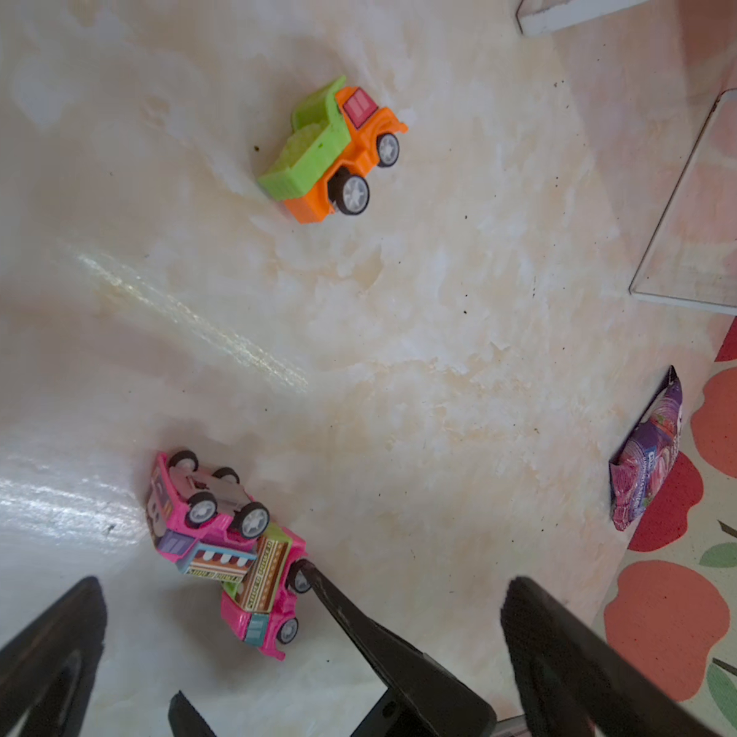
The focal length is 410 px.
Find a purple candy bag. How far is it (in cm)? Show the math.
Location: (641, 467)
Endpoints: (612, 513), (682, 399)
Apparent size = sqrt((682 - 612)^2 + (513 - 399)^2) = 134 px
Physical size: about 15.8 cm
Depth = focal length * physical size / apparent size = 410 * 15.8 / 134 = 48.3 cm
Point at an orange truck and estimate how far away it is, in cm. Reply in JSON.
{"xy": [342, 142], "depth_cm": 14.2}
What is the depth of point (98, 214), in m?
0.128
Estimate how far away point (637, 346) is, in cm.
44.5
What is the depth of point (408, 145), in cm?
19.3
